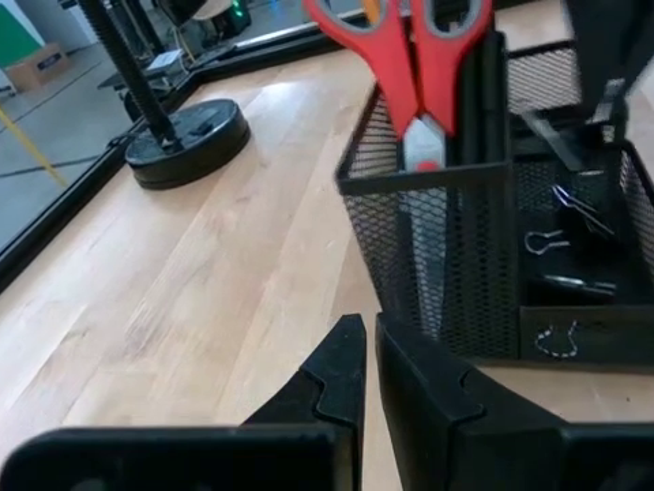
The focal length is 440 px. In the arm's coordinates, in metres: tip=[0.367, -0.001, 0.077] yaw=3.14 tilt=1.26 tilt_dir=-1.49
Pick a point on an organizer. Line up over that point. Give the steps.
Organizer: at (439, 220)
Going straight down, the gripper lands at: (413, 482)
Offset right in the image: about 0.028 m
Offset up in the image: about 0.047 m
Image right, in the arm's axes = (cos(yaw), sin(yaw)) = (cos(3.14), sin(3.14)) = (-1.000, 0.002)
Image up, in the arm's axes = (-sin(yaw), cos(yaw)) = (-0.002, -1.000)
Move = offset right * image right + offset up * image up = 0.028 * (-1.000, 0.002) + 0.047 * (-0.002, -1.000) = (-0.028, -0.047) m
Goal = tip + move = (0.367, -0.001) + (-0.028, -0.047) = (0.339, -0.048) m
Distance to move = sqrt((-0.028)^2 + (-0.047)^2) = 0.055 m
Lined up already (within 0.02 m)? 0.055 >= 0.02, so no
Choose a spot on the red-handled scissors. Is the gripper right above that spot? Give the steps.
Red-handled scissors: at (418, 90)
Going straight down, the gripper lands at: (413, 482)
Offset right in the image: about 0.033 m
Offset up in the image: about 0.103 m
Image right, in the arm's axes = (cos(yaw), sin(yaw)) = (cos(3.14), sin(3.14)) = (-1.000, 0.002)
Image up, in the arm's axes = (-sin(yaw), cos(yaw)) = (-0.002, -1.000)
Move = offset right * image right + offset up * image up = 0.033 * (-1.000, 0.002) + 0.103 * (-0.002, -1.000) = (-0.033, -0.103) m
Goal = tip + move = (0.367, -0.001) + (-0.033, -0.103) = (0.334, -0.104) m
Distance to move = sqrt((-0.033)^2 + (-0.103)^2) = 0.108 m
Lined up (within 0.02 m)? 0.108 >= 0.02, so no
